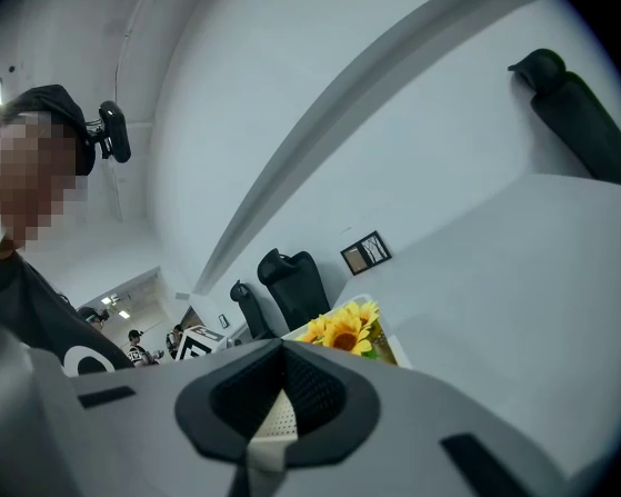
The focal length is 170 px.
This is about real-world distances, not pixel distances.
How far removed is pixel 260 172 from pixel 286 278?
61.9 cm

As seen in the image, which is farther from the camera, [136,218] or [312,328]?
[136,218]

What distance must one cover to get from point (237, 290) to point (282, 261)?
75.8 centimetres

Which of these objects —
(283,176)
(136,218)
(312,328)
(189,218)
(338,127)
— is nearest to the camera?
(312,328)

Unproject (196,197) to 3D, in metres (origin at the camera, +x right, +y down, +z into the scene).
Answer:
(-0.887, -0.419, 1.122)

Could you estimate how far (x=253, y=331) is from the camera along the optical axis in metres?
1.307

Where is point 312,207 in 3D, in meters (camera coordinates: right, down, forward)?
(0.014, -0.224, 0.907)

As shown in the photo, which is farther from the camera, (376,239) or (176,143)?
(176,143)

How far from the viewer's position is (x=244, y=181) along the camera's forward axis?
855 mm

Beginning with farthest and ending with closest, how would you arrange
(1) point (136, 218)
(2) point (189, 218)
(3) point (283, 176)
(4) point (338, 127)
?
(1) point (136, 218), (2) point (189, 218), (3) point (283, 176), (4) point (338, 127)

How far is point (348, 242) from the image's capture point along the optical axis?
2.891ft

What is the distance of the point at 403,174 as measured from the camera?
651mm

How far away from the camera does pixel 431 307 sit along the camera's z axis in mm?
361

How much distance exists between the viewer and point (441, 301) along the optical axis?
35.4 centimetres

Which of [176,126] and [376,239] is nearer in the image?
[376,239]

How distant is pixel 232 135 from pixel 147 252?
224.7 centimetres

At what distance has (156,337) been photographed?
3049 mm

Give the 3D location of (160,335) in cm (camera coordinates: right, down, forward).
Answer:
(-404.8, 234.0, 316.1)

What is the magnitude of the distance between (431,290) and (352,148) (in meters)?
0.651

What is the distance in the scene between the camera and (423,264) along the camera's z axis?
0.538 m

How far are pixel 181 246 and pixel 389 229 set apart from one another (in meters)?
1.985

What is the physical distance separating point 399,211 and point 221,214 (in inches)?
41.55

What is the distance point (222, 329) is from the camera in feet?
6.647
